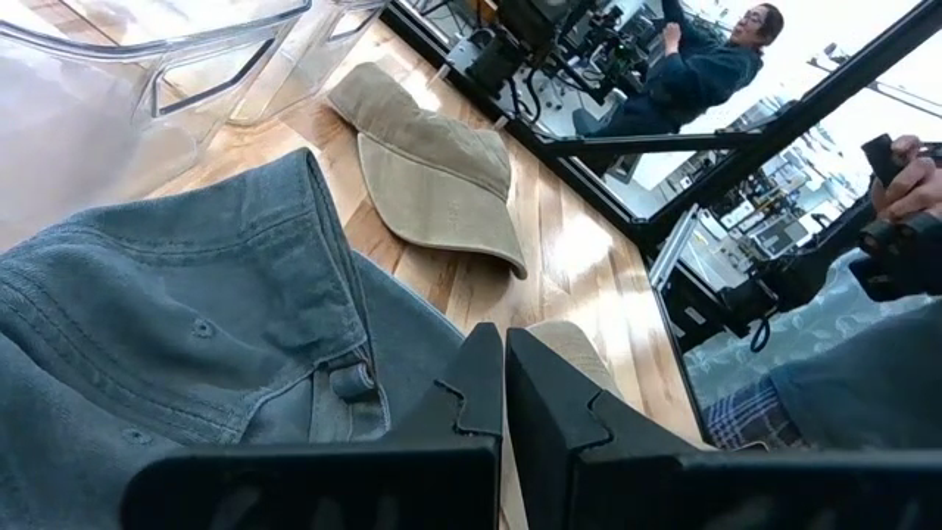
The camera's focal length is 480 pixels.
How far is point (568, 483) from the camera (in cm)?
6.2
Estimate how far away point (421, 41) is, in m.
0.704
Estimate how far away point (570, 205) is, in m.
0.679
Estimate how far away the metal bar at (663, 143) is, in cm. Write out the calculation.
Real span: about 30.8 cm
Edges: (546, 148), (760, 139)
Apparent span = sqrt((760 - 546)^2 + (148 - 139)^2) = 214 px
Distance = focal length * real span / apparent span = 480 * 30.8 / 214 = 69.1 cm
